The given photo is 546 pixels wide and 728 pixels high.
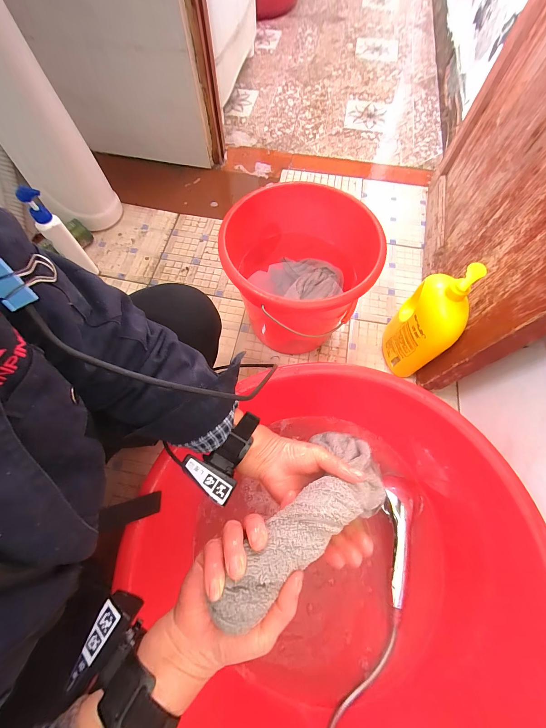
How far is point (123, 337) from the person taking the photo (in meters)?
0.257

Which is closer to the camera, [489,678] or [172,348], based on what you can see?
[172,348]

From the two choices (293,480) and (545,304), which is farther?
(545,304)

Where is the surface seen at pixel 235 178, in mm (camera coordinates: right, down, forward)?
(-134, -666, 955)

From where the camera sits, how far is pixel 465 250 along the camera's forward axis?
2.007 ft

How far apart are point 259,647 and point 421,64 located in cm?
241.2

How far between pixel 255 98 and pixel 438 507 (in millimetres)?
1713

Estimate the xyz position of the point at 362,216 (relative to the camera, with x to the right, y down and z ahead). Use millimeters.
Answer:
(180, -297, 537)

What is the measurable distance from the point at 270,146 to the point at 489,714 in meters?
1.531

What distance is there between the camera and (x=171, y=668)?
8.41 inches

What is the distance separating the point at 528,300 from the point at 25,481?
56.8cm

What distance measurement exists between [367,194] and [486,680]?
3.893ft

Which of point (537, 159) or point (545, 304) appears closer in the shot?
point (545, 304)

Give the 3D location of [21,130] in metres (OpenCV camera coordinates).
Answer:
(-0.572, -0.531, 0.606)

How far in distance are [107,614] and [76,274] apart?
0.307m

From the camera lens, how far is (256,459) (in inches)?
12.40

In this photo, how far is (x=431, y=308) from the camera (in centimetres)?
50.5

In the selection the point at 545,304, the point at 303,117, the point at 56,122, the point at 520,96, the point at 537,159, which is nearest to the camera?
the point at 545,304

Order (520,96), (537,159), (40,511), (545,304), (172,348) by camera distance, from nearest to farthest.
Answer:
(40,511) → (172,348) → (545,304) → (537,159) → (520,96)

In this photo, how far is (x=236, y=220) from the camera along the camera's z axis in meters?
0.532

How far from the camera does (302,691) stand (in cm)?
43.7

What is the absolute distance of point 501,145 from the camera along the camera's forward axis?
0.586 meters

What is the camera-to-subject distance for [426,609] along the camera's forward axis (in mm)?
472
